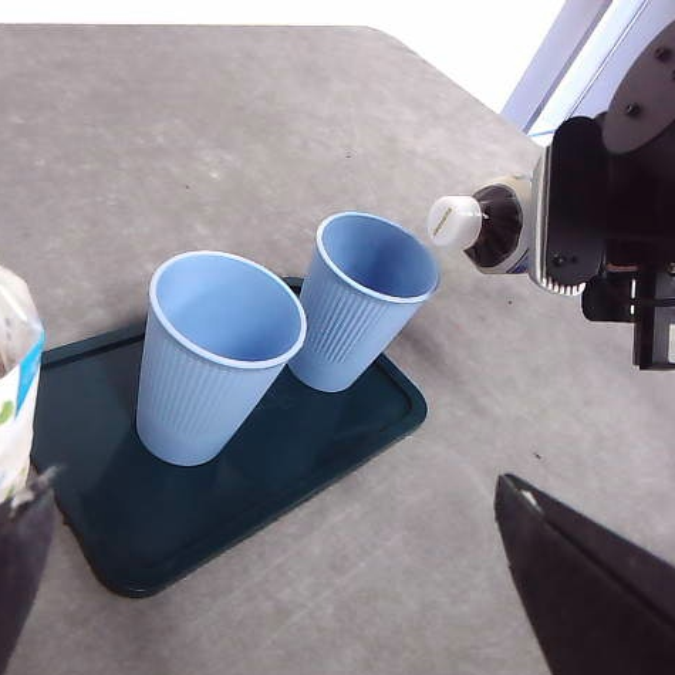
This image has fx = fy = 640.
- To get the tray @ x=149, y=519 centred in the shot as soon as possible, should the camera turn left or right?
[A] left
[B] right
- A
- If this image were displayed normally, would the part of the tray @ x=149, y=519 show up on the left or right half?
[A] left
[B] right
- A
